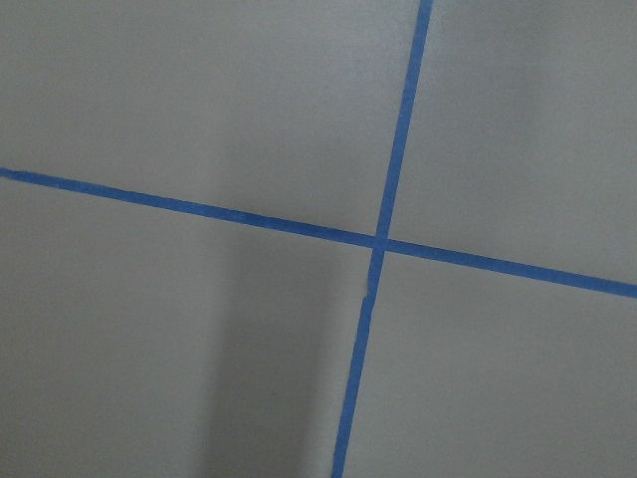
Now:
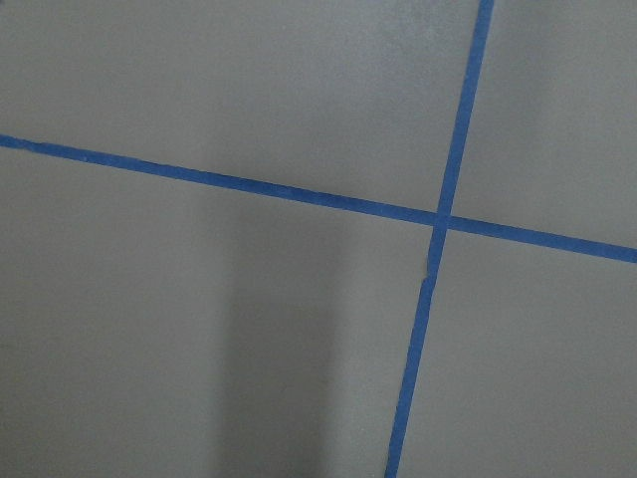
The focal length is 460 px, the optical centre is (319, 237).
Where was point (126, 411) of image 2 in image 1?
[89, 422]
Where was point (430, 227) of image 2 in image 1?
[370, 249]
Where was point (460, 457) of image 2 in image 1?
[399, 465]
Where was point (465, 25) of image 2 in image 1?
[399, 71]
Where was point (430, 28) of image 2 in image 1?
[369, 73]
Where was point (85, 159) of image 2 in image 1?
[59, 187]
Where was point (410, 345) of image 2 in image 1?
[352, 358]
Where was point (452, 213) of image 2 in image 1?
[389, 237]
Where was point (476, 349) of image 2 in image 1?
[412, 361]
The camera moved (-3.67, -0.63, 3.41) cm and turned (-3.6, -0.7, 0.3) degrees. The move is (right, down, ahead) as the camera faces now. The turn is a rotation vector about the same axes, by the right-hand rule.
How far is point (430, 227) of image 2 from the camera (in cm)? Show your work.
Match in image 1: (370, 249)
Lens distortion: small
Corrected for the turn = (370, 249) rotated by (3.6, 0.7, -0.3) degrees = (376, 220)
Parallax in x = 376 − 430 = -54 px
Pixels from centre = 376 − 319 = 57 px
Depth = (focal length × move right − pixels from centre × move ahead) / parallax = (460 × (-3.67) − 57 × 3.41) / (-54) = (-1688.2 − 194.37) / (-54) = -1882.57 / (-54) = 34.9 cm
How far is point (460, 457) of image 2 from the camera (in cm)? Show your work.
Match in image 1: (399, 465)
Lens distortion: small
Corrected for the turn = (399, 465) rotated by (3.6, 0.7, -0.3) degrees = (404, 430)
Parallax in x = 404 − 460 = -56 px
Pixels from centre = 404 − 319 = 85 px
Depth = (focal length × move right − pixels from centre × move ahead) / parallax = (460 × (-3.67) − 85 × 3.41) / (-56) = (-1688.2 − 289.85) / (-56) = -1978.05 / (-56) = 35.3 cm
